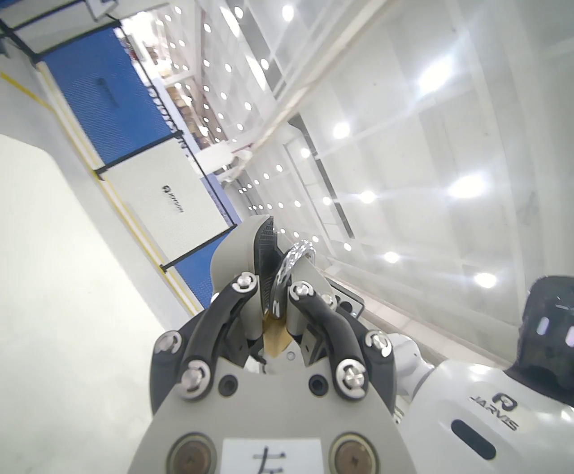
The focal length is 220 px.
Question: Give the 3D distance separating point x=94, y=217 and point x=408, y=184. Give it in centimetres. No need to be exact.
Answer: 503 centimetres.

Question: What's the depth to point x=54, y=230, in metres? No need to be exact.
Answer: 0.35 metres.

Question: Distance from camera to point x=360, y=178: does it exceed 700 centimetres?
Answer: No.

